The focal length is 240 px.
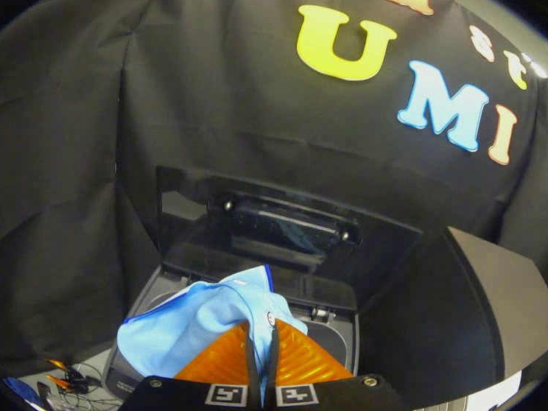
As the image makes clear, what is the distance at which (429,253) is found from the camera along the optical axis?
35.7cm

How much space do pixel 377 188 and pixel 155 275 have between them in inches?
29.23

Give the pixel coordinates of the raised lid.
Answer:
(233, 240)

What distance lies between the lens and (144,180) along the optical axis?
69.1cm

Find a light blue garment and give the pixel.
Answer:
(192, 321)

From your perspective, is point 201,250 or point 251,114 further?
point 251,114

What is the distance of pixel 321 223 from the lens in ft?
0.995

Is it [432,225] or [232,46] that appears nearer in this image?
[232,46]

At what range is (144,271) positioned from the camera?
0.856 metres

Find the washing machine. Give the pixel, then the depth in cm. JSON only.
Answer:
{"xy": [126, 370], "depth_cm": 21.1}

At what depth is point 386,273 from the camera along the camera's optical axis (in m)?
0.326

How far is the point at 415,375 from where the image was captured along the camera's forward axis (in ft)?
0.705

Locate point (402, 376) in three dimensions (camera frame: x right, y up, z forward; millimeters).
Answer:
(204, -297, 237)

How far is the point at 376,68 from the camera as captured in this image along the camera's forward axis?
59.4 centimetres

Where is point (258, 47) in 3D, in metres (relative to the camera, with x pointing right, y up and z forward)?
(-0.041, 0.533, 0.559)

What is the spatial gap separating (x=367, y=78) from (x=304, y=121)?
269mm

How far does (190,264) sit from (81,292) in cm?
55.3

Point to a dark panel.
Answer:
[498,306]

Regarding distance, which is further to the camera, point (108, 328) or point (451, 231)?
point (108, 328)

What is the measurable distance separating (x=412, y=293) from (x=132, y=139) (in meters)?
0.818

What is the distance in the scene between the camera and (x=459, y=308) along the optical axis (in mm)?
227
